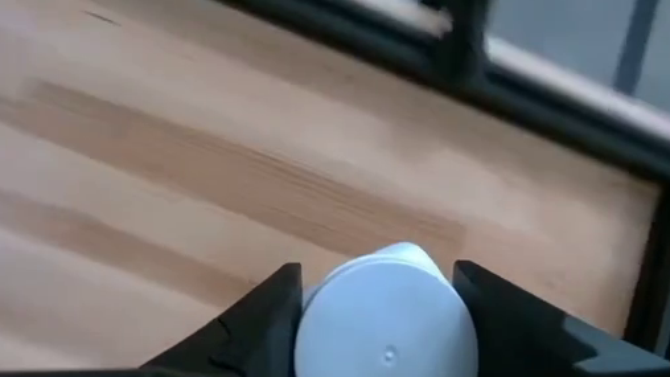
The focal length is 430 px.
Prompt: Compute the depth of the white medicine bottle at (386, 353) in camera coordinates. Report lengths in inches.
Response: 3 inches

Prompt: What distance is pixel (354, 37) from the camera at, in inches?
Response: 8 inches

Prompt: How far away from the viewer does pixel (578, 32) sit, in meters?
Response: 0.24 meters

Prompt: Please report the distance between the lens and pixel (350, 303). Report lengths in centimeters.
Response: 8 centimeters

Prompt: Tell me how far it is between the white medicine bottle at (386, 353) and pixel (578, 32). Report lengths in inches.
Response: 9 inches

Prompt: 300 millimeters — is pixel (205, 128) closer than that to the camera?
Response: Yep

